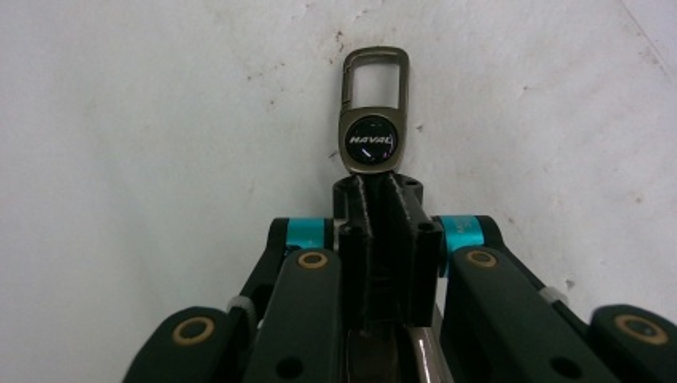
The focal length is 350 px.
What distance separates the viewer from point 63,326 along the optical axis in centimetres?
11.5

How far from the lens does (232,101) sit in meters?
0.117

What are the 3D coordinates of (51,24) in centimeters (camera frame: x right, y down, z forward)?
(-10.1, -5.9, 12.2)

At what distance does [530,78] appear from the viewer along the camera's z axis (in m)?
0.116

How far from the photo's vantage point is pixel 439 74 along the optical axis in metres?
0.116

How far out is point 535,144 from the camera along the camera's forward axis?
115 mm

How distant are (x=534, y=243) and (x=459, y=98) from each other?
0.054 meters

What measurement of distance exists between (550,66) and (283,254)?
10.8 cm

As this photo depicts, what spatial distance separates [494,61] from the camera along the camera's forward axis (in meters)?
0.117

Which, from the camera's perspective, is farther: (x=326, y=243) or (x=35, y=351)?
(x=35, y=351)

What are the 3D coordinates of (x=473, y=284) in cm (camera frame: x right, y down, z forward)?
(2.6, 1.7, 6.5)

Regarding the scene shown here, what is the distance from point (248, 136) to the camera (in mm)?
116

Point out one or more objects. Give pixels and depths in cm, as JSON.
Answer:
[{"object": "bronze key fob", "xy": [371, 126], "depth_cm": 9.2}]

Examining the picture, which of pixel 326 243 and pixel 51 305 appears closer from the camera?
pixel 326 243

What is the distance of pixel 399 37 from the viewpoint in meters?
0.117

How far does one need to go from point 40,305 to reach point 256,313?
94mm

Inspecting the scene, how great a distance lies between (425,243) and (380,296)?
0.070 ft
